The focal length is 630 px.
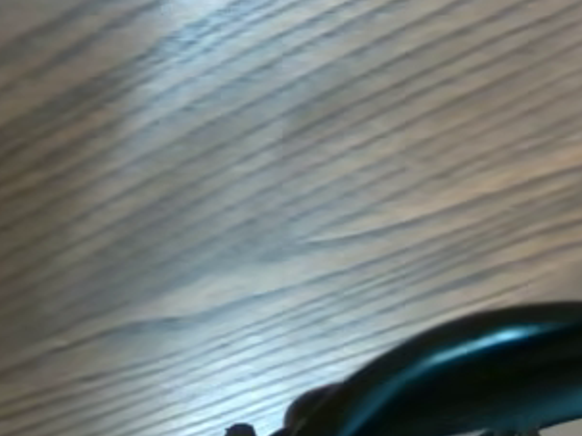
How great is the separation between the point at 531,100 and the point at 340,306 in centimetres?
10.3

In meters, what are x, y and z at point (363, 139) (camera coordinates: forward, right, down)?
(0.219, 0.025, -0.027)

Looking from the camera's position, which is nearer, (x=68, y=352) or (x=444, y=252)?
(x=68, y=352)

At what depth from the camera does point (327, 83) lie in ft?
0.691

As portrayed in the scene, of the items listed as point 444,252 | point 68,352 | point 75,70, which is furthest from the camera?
point 444,252

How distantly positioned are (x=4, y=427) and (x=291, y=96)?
0.498 ft

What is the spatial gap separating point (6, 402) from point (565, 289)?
0.221 m

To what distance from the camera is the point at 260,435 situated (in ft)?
0.792

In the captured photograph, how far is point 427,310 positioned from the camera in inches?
9.65

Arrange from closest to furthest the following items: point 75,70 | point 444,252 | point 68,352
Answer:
point 75,70, point 68,352, point 444,252

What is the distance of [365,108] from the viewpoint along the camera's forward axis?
21.6cm

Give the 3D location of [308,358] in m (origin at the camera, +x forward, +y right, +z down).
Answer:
(0.237, 0.006, 0.054)

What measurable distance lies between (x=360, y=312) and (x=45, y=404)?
119 mm

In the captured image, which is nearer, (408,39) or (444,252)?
(408,39)

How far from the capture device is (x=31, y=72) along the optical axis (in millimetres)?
187

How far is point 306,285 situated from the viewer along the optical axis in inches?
9.01

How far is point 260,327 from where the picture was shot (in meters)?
0.229

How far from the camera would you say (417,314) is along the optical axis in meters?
0.244

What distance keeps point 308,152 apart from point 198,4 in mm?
59

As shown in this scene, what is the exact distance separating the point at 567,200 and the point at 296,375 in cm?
12.7

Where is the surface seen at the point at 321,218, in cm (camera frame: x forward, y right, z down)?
(22.3, 1.1, 0.0)

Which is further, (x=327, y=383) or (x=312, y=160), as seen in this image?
(x=327, y=383)

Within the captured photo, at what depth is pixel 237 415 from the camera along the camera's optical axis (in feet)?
0.775
